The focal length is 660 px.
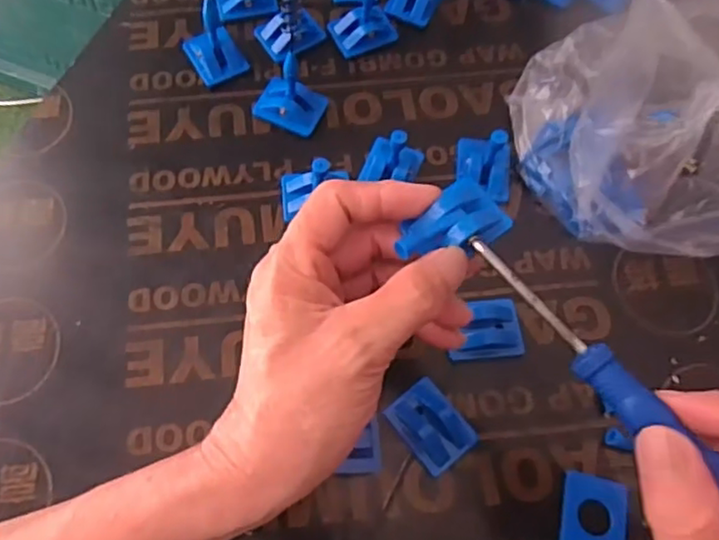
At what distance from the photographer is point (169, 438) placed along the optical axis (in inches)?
14.31

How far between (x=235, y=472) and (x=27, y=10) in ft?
3.87

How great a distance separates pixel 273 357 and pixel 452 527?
15.3 cm

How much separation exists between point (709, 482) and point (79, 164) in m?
0.38

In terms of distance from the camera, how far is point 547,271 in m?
0.42

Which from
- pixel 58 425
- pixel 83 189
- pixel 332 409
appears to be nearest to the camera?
pixel 332 409

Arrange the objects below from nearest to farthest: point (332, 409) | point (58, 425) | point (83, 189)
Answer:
point (332, 409), point (58, 425), point (83, 189)

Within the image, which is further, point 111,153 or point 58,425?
point 111,153

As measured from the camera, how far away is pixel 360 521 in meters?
0.36

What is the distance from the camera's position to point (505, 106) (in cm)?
46.6

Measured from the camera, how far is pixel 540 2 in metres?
0.51

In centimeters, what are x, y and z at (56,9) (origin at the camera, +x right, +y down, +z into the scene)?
(-53.9, -46.2, 108.4)

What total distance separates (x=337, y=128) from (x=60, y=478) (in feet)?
0.90

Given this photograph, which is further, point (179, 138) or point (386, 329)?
point (179, 138)

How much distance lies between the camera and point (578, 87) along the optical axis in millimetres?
436

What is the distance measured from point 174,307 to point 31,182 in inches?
5.15

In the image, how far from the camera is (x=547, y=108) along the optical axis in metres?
0.44

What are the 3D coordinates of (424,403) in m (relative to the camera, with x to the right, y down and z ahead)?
(0.035, 0.073, 0.378)

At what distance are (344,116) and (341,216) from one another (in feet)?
0.55

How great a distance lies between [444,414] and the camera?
375 millimetres

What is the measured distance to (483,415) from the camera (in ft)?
1.27

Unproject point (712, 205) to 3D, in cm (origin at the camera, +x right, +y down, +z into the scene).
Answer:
(21.5, -4.1, 42.6)

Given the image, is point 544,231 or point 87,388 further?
point 544,231
